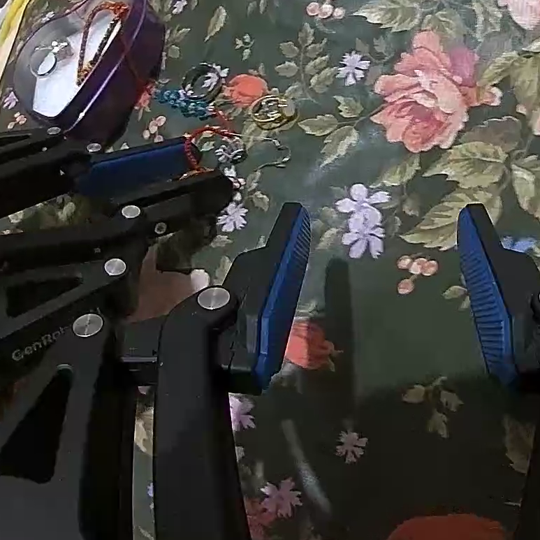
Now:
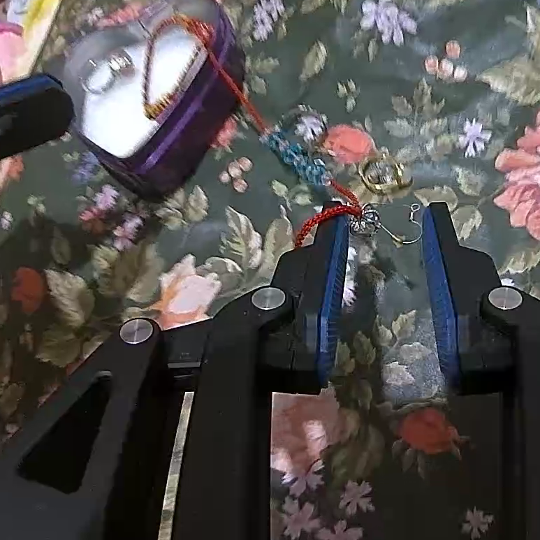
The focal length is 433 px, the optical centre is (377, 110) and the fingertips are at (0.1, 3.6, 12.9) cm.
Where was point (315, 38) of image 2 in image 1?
[217, 4]
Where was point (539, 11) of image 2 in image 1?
out of view
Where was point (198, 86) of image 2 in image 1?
[117, 53]
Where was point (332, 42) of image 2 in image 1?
[231, 4]
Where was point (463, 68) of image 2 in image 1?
[341, 8]
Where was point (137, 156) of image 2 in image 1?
[66, 115]
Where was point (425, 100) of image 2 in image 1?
[308, 41]
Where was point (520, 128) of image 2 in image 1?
[396, 53]
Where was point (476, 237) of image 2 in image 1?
[351, 152]
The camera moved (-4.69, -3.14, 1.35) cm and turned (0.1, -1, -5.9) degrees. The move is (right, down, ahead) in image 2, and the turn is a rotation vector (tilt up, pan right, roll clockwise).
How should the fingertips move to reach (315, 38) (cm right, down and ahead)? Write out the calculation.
Match in image 1: (217, 4)
Lens distortion: too large to triangulate
Depth ≈ 21.0 cm
Right of the camera = (x - centre x) × depth / focal length = (315 - 377) × 21.0 / 433 = -3.0 cm
Down from the camera = (y - centre y) × depth / focal length = (38 - 110) × 21.0 / 433 = -3.5 cm
From the fingertips = (right, down, depth) - fingertips = (-3.0, -3.5, 21.0) - (0.1, 3.6, 12.9) = (-3.1, -7.1, 8.1) cm
Would closing now pinch that exact spot? no
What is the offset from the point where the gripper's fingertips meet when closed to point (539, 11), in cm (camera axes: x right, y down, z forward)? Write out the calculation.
Match in image 1: out of view, so can't triangulate
Depth ≈ 19.1 cm
Right of the camera ≈ 7.7 cm
Down from the camera ≈ -4.7 cm
From the fingertips = (right, down, depth) - fingertips = (7.7, -4.7, 19.1) - (0.1, 3.6, 12.9) = (7.6, -8.3, 6.2) cm
Would closing now pinch that exact spot? no
